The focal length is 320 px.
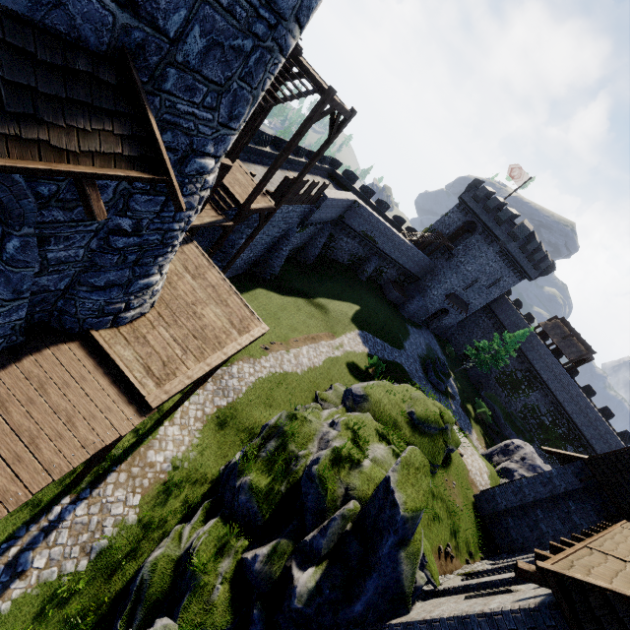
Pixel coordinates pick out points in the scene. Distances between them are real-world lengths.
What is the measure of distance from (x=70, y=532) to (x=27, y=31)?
39.1 feet

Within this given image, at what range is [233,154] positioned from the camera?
1147cm

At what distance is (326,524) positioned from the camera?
30.0 ft

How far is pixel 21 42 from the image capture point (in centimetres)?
284

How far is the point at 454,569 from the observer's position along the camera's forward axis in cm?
1342

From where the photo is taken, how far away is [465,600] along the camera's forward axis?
27.0 ft

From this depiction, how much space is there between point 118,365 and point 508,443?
28.4 meters

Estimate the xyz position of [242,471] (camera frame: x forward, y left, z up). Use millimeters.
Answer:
(10961, 2518, -5429)

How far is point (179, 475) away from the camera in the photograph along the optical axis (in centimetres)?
1194

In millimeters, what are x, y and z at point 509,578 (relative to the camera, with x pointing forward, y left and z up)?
(8805, -5434, -7360)

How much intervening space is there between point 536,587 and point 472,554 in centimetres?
840

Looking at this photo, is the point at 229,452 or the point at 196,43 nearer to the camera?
the point at 196,43

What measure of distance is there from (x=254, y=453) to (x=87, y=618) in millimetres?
5935

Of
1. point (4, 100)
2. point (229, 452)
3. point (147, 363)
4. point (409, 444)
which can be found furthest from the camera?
point (409, 444)

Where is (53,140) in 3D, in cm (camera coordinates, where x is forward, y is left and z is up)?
(330, 274, 183)

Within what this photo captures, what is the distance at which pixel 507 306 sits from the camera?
154 ft

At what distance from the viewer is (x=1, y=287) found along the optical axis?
196 inches

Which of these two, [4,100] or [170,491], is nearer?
[4,100]

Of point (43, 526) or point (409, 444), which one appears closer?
point (43, 526)

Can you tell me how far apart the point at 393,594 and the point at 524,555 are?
945cm

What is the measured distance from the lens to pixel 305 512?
9812mm

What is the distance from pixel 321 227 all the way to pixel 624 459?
92.7ft

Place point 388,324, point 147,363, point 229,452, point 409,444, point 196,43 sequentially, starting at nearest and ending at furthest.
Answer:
point 196,43 < point 147,363 < point 229,452 < point 409,444 < point 388,324
